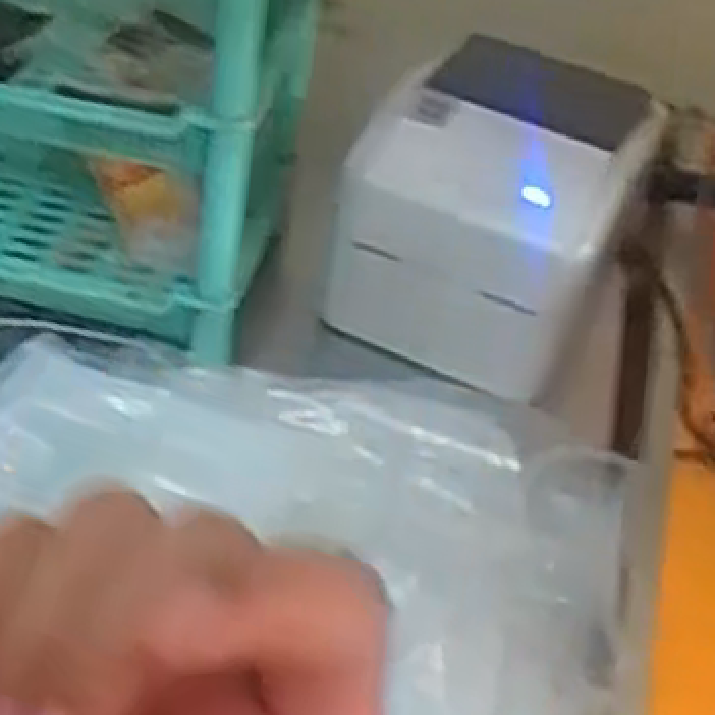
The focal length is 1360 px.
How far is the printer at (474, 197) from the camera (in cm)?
93.3
